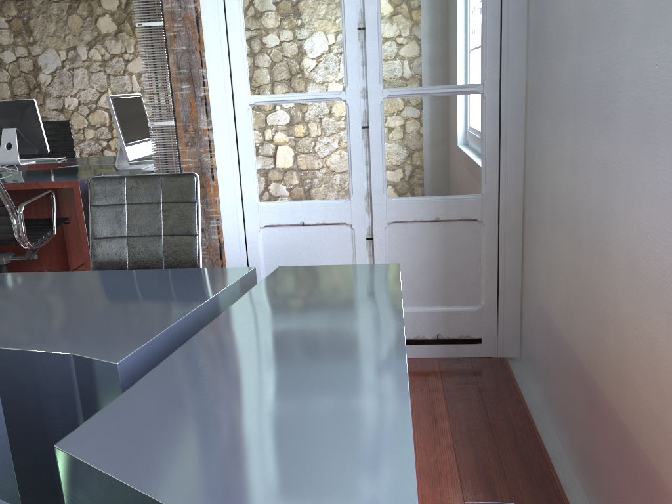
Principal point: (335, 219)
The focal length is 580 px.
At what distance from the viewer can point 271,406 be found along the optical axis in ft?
3.40

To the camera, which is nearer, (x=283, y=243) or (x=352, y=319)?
(x=352, y=319)

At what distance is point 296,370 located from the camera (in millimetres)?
1163

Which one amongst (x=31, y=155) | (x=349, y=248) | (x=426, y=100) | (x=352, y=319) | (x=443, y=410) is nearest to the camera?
(x=352, y=319)

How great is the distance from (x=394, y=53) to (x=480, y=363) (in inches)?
53.6

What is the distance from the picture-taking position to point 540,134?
2112 millimetres

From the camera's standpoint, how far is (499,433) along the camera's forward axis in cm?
202

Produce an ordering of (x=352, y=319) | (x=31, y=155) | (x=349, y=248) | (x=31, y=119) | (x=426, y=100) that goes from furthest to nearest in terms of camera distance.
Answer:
(x=31, y=155), (x=31, y=119), (x=349, y=248), (x=426, y=100), (x=352, y=319)

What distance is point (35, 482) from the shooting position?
1417 mm

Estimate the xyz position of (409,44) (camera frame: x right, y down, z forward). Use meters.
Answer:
(0.29, -0.70, 2.31)

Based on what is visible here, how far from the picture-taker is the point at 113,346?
4.33ft

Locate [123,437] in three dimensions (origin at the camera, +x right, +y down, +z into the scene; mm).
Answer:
(-353, 363, 967)

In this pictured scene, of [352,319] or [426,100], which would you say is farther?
[426,100]

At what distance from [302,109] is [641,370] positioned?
5.19 feet

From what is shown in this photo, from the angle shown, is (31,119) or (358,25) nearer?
(358,25)

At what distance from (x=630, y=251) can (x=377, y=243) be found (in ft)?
4.10

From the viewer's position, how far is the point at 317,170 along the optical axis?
2.46 metres

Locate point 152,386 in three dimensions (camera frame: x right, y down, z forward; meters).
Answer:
(-0.36, 0.32, 1.13)

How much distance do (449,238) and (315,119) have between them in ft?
2.49

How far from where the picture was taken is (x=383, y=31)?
2.30 m

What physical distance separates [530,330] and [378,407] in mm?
1528

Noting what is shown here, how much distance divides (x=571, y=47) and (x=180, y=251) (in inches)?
58.8

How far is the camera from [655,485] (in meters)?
1.26
